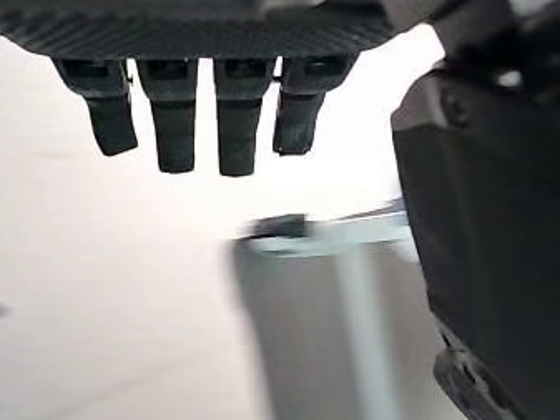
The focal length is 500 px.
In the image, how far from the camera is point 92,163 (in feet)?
2.090

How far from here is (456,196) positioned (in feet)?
0.251

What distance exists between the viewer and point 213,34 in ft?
0.250

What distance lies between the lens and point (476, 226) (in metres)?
0.076

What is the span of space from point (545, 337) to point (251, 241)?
0.731 metres

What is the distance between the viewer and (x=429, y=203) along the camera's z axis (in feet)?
0.274

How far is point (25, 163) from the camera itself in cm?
57.9

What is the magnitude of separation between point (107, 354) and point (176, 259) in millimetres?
162

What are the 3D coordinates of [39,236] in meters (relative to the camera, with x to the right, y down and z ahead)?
(-0.291, 0.031, 0.577)

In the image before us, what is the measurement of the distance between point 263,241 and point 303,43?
2.426 ft

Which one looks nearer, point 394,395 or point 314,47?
point 314,47

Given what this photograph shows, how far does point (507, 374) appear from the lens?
87 mm

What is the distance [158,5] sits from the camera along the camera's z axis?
2.50 inches

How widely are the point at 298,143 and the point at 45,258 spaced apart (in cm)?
49.7

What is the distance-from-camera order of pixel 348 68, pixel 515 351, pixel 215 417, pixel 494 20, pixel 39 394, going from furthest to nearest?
pixel 215 417 → pixel 39 394 → pixel 348 68 → pixel 515 351 → pixel 494 20

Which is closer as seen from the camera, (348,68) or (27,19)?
(27,19)

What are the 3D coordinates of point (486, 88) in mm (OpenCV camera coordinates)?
(24, -14, 65)

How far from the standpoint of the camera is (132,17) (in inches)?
2.67

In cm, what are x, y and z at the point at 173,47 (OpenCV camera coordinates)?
(-1.7, -2.7, 8.2)

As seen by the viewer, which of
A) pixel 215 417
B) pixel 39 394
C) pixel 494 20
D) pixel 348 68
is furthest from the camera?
pixel 215 417

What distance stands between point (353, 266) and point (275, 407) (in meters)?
0.269

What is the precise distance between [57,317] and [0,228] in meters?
0.125

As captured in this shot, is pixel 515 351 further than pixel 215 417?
No
